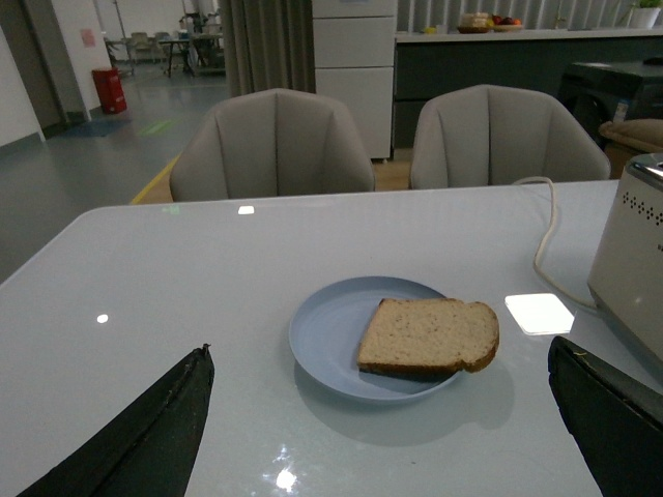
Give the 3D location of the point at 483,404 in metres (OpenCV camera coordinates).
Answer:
(0.144, 0.143, 0.392)

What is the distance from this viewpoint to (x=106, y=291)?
0.580 m

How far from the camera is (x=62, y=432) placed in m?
0.382

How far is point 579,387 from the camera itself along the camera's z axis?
87 mm

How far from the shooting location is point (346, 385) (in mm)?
405

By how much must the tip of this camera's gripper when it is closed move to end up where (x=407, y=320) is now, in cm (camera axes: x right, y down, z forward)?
(7.3, 5.0, 34.9)

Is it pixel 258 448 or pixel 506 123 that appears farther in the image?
pixel 506 123

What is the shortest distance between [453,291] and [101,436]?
0.520m

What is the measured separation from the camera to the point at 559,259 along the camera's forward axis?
60.8 centimetres

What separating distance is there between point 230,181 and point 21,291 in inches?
20.89

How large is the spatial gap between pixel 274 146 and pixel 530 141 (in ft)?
2.044

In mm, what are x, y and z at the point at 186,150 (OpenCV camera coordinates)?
(-339, -243, 964)

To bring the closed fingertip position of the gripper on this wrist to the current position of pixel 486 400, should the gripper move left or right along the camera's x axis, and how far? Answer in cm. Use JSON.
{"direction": "right", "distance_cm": 14.0}

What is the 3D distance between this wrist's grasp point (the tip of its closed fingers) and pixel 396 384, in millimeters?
323

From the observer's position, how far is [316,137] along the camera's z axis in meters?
0.982

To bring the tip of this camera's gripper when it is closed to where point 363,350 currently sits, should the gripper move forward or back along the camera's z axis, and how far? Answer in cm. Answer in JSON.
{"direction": "forward", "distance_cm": 32.3}

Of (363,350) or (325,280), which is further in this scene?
(325,280)

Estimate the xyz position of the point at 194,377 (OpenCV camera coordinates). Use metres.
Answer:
(-0.029, 0.026, 0.088)

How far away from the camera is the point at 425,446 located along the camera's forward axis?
1.168ft

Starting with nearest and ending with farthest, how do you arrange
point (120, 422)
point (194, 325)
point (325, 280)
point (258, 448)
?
point (120, 422) → point (258, 448) → point (194, 325) → point (325, 280)

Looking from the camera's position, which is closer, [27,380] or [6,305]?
[27,380]

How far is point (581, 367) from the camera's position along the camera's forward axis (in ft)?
0.285

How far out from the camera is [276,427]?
0.378 m

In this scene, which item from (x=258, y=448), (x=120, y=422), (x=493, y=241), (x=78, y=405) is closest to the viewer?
(x=120, y=422)

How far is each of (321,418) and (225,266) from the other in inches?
12.44

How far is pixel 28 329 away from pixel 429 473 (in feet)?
1.644

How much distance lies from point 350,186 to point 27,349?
0.660 meters
